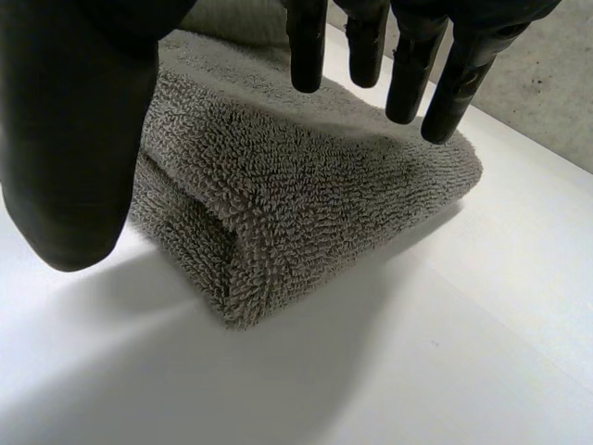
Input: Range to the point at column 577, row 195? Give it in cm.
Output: 48.0 cm
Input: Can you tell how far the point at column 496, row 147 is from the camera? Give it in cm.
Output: 51.2 cm
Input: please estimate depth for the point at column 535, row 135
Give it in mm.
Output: 598 mm
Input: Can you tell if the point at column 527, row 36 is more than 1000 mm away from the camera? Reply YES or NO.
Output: NO
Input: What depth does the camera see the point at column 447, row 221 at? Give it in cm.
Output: 33.8 cm
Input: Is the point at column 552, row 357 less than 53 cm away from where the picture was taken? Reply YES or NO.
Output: YES
